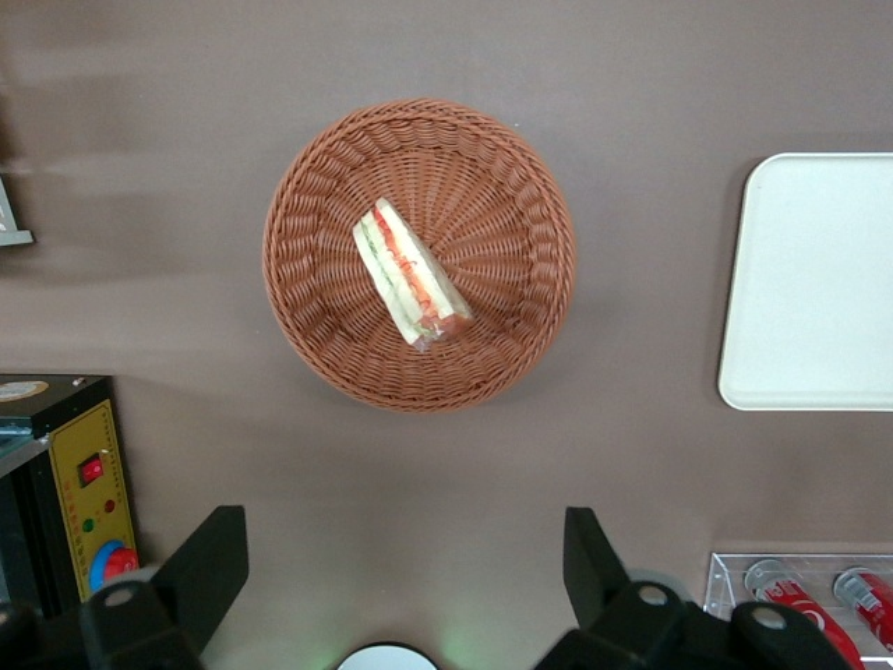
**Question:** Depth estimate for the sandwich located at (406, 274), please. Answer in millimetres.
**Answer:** 468 millimetres.

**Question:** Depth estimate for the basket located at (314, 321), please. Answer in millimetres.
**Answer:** 550 millimetres.

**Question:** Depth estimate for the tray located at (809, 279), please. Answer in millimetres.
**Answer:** 554 millimetres.

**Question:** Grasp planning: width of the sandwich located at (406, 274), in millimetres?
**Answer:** 55 millimetres.

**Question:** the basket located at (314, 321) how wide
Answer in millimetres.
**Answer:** 291 millimetres.

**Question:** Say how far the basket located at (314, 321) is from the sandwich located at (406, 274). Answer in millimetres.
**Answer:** 135 millimetres.

